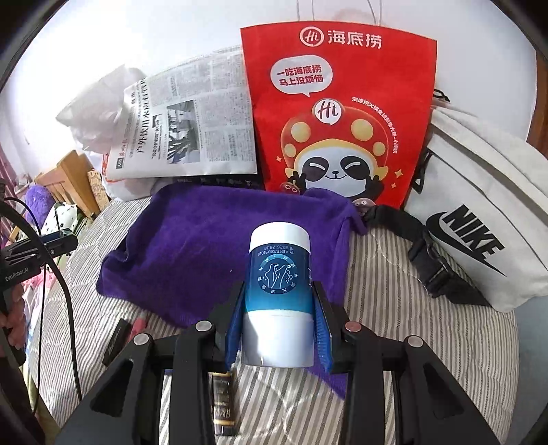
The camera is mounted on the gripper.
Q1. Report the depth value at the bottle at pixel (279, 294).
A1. Somewhere near 0.092 meters.

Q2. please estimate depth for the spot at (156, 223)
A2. Maybe 0.329 meters.

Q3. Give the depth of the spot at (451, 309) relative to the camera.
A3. It's roughly 0.190 meters from the lens.

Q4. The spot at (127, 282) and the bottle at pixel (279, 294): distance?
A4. Around 0.248 meters, point to point.

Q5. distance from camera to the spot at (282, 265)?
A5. Roughly 0.101 meters.

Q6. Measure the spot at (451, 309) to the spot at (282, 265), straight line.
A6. Straight line: 0.253 meters.

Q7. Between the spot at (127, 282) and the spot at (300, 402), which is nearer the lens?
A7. That's the spot at (300, 402).

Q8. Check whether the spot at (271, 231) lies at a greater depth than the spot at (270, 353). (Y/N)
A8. Y

